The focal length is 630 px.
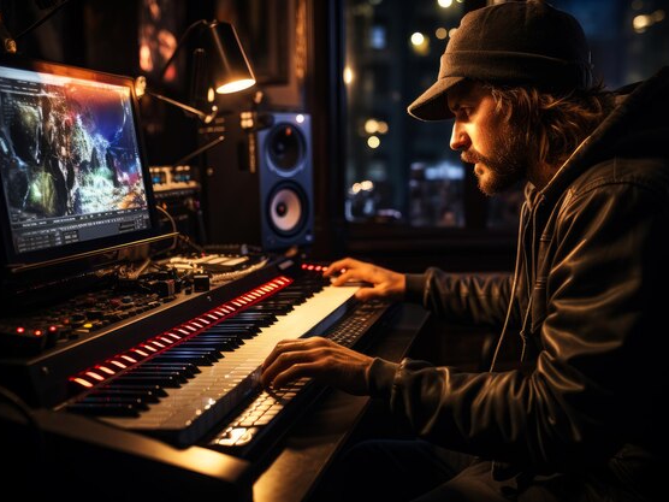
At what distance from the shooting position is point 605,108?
125 centimetres

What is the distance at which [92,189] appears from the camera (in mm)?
1390

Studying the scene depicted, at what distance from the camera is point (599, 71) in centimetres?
149

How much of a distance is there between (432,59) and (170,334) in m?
19.8

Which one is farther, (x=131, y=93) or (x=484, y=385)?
(x=131, y=93)

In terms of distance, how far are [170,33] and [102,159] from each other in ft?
5.48

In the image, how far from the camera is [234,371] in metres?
1.14

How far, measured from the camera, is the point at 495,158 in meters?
1.31

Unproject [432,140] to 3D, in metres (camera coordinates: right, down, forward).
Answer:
(3.86, -4.36, 24.61)

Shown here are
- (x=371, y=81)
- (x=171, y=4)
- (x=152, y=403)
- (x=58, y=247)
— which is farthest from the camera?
(x=371, y=81)

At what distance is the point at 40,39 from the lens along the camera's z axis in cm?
217

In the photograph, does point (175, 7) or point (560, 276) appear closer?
point (560, 276)

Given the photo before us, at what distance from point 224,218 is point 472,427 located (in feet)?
5.62

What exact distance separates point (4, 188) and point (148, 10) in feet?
6.05

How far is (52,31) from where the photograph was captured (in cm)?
225

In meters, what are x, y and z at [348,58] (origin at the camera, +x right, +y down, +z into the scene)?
(0.08, -1.06, 3.44)

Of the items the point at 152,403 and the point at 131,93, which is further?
the point at 131,93

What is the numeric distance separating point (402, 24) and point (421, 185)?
15.5 m

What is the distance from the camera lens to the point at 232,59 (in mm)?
2116

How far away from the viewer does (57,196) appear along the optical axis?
126 centimetres

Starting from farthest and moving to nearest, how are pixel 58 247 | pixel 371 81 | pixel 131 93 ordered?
pixel 371 81, pixel 131 93, pixel 58 247

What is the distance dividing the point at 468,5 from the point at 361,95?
16552 millimetres

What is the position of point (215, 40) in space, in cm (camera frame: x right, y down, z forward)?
(-39, -70, 210)
